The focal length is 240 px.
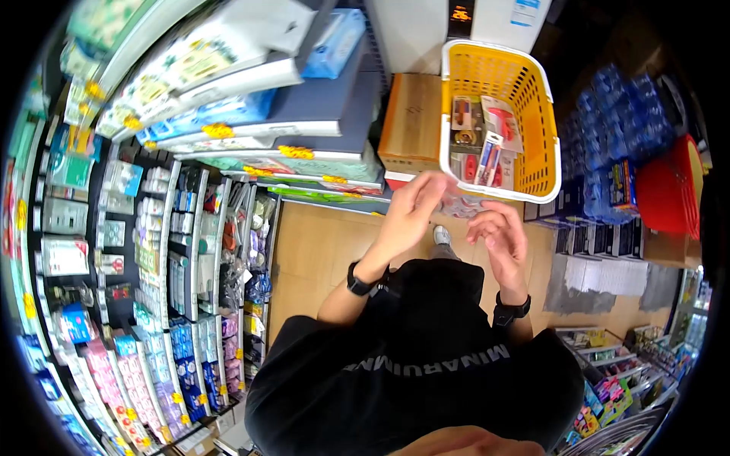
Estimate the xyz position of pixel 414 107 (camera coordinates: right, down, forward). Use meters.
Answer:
(0.164, -0.364, 0.636)

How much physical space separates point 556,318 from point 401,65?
2048 mm

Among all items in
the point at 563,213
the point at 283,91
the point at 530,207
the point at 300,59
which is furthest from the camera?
the point at 530,207

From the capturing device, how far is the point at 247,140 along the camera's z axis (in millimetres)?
559

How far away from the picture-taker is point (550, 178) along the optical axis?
408 mm

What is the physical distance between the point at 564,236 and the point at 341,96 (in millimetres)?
1867

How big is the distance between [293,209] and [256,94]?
57.41 inches

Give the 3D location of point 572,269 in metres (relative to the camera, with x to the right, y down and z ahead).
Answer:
(1.719, 0.340, 1.296)

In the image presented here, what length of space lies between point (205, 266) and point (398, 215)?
1297 mm

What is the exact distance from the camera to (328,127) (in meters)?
0.41

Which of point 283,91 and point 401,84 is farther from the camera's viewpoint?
point 401,84

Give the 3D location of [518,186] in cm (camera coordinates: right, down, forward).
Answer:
(48.1, -12.5, 59.1)

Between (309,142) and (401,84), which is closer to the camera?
(309,142)

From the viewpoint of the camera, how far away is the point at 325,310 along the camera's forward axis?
43.1 cm

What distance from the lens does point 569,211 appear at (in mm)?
873

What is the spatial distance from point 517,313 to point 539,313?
1.65 metres

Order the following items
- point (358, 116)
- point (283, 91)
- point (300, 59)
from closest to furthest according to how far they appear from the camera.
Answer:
point (300, 59) < point (283, 91) < point (358, 116)

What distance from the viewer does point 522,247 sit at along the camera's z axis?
270 mm

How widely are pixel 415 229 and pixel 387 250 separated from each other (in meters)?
0.05

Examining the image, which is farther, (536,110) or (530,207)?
(530,207)

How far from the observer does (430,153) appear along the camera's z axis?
60.6 cm

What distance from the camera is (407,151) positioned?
627 millimetres

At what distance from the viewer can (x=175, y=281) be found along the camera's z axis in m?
1.01
